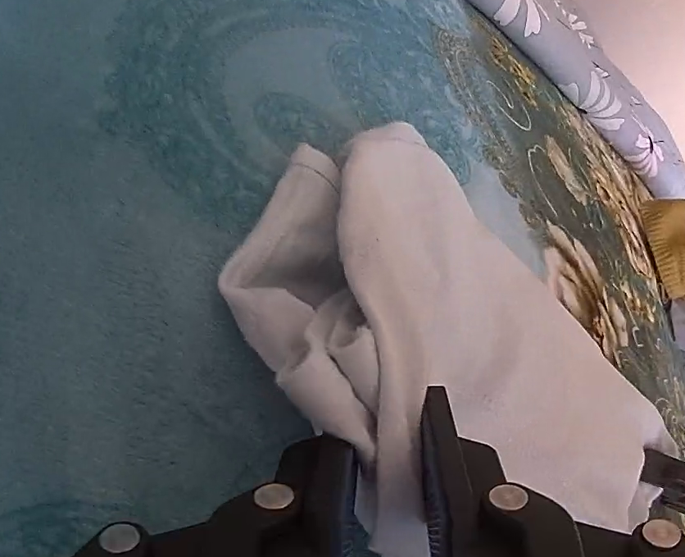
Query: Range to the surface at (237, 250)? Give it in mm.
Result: 160 mm.
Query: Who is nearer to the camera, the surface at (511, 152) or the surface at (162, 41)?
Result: The surface at (162, 41).
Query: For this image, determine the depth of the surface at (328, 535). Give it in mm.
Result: 75 mm.
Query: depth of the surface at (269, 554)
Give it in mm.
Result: 71 mm.
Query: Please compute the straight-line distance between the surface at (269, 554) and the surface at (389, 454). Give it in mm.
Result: 40 mm.
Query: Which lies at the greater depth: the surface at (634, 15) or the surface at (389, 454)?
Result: The surface at (634, 15).
